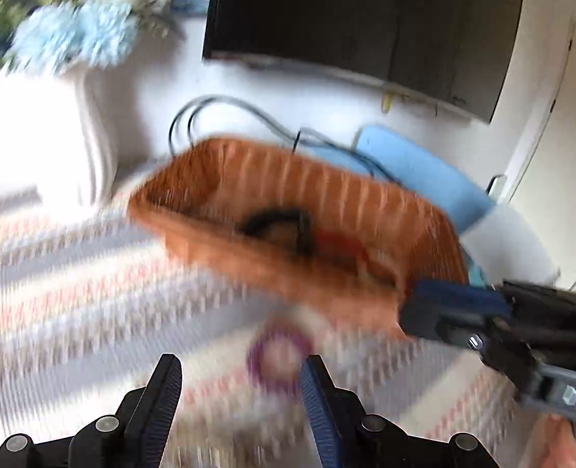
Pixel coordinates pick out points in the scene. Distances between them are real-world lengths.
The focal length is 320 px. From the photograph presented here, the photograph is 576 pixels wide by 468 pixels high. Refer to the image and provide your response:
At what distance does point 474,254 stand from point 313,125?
0.365 metres

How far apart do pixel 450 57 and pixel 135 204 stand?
0.650m

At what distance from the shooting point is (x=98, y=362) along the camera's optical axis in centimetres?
18.0

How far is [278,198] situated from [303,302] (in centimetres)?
14.7

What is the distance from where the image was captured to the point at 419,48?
457mm

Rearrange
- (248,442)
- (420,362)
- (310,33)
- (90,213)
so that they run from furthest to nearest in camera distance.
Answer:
(310,33), (90,213), (420,362), (248,442)

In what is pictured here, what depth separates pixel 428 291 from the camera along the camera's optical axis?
154 millimetres

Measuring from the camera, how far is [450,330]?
0.422 ft

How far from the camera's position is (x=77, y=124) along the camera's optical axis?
232mm

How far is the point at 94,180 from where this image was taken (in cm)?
26.7

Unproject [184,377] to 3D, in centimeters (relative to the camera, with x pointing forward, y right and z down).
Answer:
(19.1, -6.8, 9.6)

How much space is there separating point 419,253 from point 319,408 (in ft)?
0.936

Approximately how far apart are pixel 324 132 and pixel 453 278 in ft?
1.383

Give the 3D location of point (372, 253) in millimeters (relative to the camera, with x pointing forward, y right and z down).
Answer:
(296, 80, 17)

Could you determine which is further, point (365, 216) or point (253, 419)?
point (365, 216)

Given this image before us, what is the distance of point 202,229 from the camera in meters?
0.215

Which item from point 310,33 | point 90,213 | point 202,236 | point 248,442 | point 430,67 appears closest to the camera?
point 248,442

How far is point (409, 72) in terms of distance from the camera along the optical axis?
48.0 cm

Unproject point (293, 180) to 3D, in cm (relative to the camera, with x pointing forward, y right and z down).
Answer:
(36.4, 0.8, -6.2)

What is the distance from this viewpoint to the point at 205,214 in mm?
313

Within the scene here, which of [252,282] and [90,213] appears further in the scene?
[90,213]

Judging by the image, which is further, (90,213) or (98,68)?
(90,213)

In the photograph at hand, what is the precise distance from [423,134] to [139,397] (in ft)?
3.084
